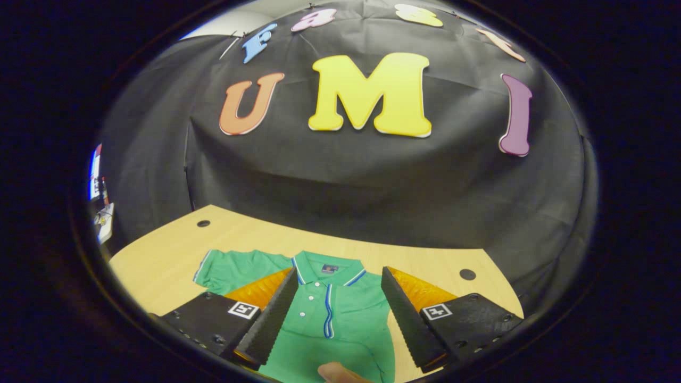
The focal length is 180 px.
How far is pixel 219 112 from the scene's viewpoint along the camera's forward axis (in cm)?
52.0

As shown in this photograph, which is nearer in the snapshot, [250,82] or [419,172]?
[419,172]

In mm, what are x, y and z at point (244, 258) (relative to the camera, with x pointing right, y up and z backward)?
(-247, -178, -348)

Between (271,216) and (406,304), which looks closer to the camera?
(406,304)

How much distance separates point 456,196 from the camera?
1.324 feet

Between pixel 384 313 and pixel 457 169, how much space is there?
0.425 metres

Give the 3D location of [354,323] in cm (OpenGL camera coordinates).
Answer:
(2.1, -25.3, -21.6)

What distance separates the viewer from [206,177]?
0.659 m

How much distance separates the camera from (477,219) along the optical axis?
399 mm

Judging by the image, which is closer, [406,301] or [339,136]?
[406,301]

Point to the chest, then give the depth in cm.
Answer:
[351,303], 26.5 cm

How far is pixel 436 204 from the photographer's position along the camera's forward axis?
17.04 inches

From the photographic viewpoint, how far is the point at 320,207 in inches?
21.57

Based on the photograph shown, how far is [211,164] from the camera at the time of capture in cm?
62.4

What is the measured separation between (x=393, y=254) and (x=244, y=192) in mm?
612

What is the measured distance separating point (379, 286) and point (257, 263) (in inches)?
11.33

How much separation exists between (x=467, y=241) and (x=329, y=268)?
0.459 m

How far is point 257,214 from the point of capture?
63.9 cm
